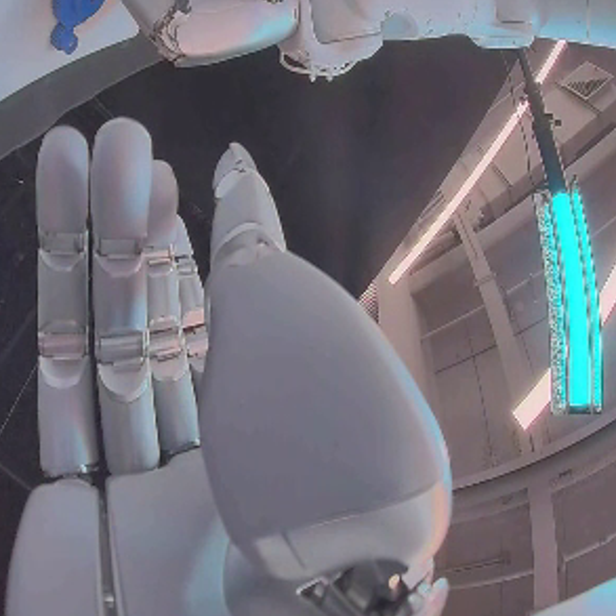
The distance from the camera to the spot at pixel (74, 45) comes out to 0.142 metres.
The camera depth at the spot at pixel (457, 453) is 2.074 metres.
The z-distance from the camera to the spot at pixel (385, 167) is 1.051 metres.
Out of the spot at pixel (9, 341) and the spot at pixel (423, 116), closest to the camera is the spot at pixel (9, 341).
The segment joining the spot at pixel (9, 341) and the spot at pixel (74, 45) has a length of 0.627 metres.
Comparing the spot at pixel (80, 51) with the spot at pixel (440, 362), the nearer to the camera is the spot at pixel (80, 51).
